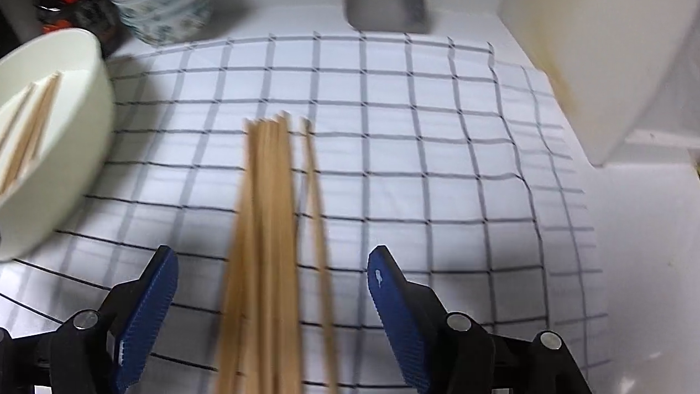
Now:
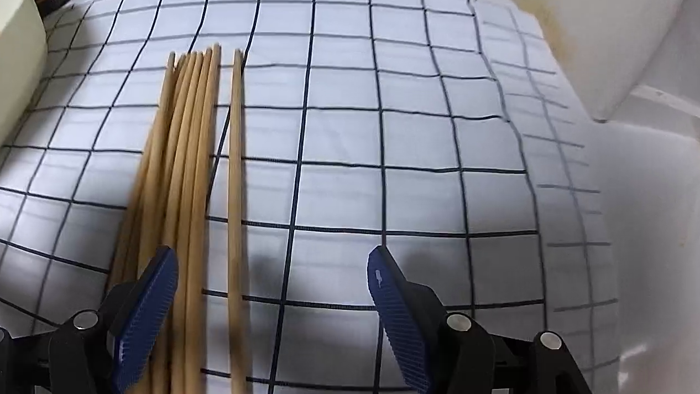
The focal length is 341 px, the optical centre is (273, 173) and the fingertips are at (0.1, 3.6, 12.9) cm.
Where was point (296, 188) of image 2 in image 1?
[366, 241]
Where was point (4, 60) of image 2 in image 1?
[86, 118]
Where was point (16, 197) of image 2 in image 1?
[106, 246]
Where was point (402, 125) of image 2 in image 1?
[441, 186]
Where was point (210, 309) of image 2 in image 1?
[307, 335]
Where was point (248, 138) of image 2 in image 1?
[323, 200]
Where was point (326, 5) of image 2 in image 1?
[374, 75]
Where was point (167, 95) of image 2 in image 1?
[250, 160]
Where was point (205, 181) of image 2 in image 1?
[292, 235]
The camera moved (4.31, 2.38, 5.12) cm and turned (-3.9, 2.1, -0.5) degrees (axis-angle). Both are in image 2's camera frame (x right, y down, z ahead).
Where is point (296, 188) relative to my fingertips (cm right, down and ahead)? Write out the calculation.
Same point in image 1: (366, 241)
Lens distortion: too large to triangulate
Depth by eye ≈ 18.3 cm
Right of the camera = (x − centre x) × depth ÷ focal length = (296 − 273) × 18.3 ÷ 341 = 1.2 cm
Down from the camera = (y − centre y) × depth ÷ focal length = (188 − 173) × 18.3 ÷ 341 = 0.8 cm
From the fingertips = (right, down, depth) − fingertips = (1.2, 0.8, 18.3) − (0.1, 3.6, 12.9) = (1.1, -2.8, 5.4) cm
Between the fingers? no
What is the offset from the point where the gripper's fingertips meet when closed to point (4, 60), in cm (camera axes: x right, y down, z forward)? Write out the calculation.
Same point in image 1: (86, 118)
Lens distortion: too large to triangulate
Depth by eye ≈ 19.0 cm
Right of the camera ≈ -20.7 cm
Down from the camera ≈ -8.7 cm
From the fingertips = (right, down, depth) − fingertips = (-20.7, -8.7, 19.0) − (0.1, 3.6, 12.9) = (-20.8, -12.3, 6.1) cm
Between the fingers? no
